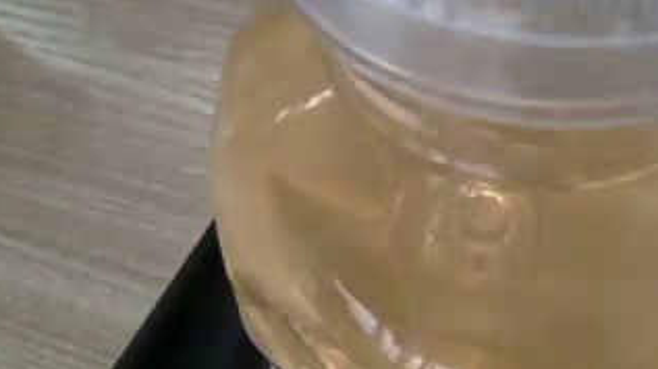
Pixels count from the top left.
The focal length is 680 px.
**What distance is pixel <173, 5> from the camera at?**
27.0 cm

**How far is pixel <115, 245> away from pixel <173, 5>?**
9.3 cm

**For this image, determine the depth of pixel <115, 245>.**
24.9 cm

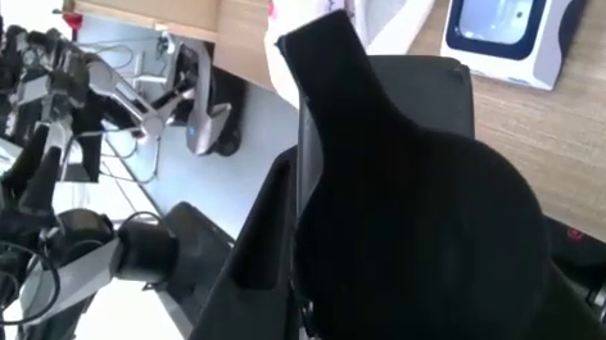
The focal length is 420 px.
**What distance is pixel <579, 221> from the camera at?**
34.5 cm

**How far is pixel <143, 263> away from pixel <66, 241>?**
9.3 cm

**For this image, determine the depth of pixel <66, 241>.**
51.6 cm

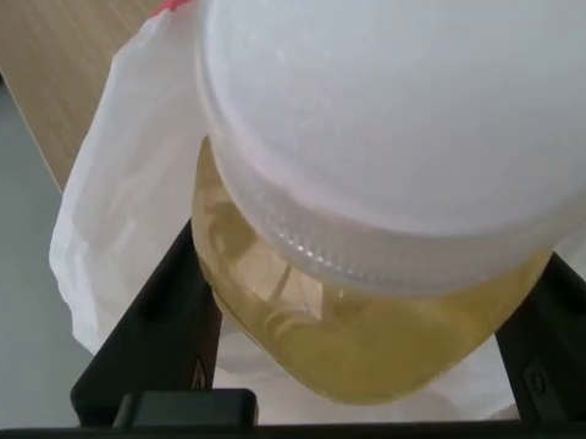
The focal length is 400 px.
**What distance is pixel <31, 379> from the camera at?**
101.4 cm

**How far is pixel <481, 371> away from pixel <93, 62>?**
34.2 cm

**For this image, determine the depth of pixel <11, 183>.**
128.9 cm

